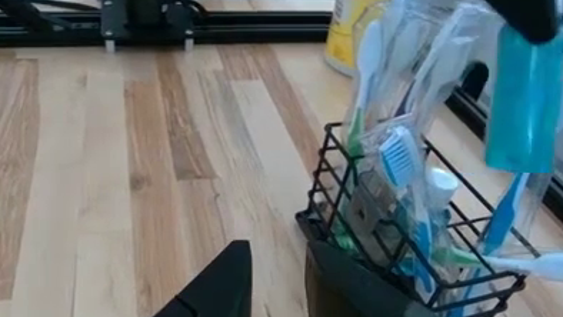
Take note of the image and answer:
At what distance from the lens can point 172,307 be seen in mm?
69

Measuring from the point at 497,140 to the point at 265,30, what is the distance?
51.5 centimetres

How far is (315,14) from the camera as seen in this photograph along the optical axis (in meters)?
0.75

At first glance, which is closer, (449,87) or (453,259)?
(453,259)

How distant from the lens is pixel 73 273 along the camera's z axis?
0.33 m

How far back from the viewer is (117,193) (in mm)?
407

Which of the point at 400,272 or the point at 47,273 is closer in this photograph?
the point at 400,272

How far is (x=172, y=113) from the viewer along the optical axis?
51.9 cm

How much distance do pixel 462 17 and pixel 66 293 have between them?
12.43 inches

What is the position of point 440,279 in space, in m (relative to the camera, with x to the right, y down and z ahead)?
(0.091, 0.070, 0.275)

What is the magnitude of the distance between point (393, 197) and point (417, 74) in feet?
0.26

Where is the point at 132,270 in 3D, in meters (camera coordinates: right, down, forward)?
(-0.115, 0.086, 0.345)

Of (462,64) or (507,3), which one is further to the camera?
(462,64)

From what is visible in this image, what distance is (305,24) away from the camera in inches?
28.77

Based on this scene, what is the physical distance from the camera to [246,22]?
2.334 ft

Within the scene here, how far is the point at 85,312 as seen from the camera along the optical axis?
0.31 meters

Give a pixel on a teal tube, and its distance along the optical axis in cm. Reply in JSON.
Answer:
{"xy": [523, 93], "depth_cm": 21.7}

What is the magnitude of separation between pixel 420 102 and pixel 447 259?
0.10 meters
